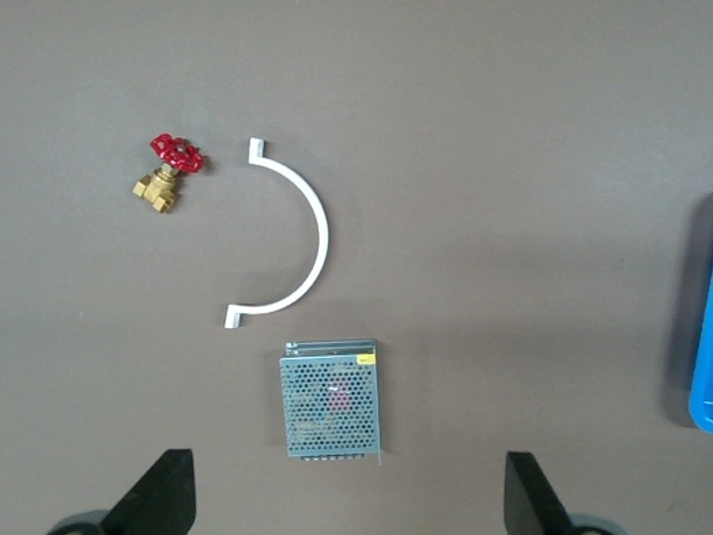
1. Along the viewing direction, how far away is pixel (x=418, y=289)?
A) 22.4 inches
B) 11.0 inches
A
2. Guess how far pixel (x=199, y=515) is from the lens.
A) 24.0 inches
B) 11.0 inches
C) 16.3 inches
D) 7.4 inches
A
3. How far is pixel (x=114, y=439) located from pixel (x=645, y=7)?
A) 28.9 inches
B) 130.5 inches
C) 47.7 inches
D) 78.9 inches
A
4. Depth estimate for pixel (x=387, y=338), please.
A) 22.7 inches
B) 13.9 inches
A
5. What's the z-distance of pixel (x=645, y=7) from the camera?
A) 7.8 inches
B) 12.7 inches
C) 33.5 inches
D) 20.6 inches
D
